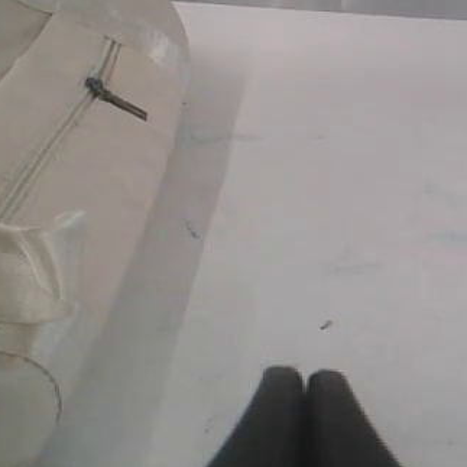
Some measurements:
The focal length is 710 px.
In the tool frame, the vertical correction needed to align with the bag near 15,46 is 3 centimetres up.
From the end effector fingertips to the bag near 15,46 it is 33 centimetres.
